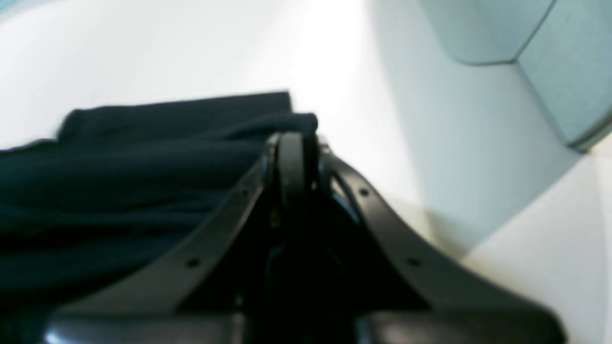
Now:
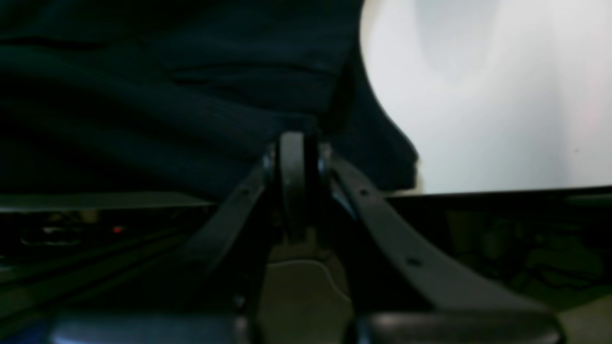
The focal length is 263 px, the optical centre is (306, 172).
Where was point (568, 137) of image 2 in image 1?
out of view
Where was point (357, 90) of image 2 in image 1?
out of view
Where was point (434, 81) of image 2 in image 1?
out of view
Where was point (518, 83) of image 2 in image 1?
out of view
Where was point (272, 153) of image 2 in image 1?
on the gripper
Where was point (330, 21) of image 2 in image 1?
out of view
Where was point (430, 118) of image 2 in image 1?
out of view
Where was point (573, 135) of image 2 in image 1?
out of view
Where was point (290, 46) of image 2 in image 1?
out of view
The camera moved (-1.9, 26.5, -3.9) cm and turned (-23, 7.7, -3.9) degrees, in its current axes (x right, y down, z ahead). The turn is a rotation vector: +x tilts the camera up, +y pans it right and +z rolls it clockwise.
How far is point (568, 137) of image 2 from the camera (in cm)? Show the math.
In image 1: out of view, so can't triangulate
Depth ~ 23.0 cm
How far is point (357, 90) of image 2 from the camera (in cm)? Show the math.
In image 1: out of view, so can't triangulate
Depth ~ 18.4 cm
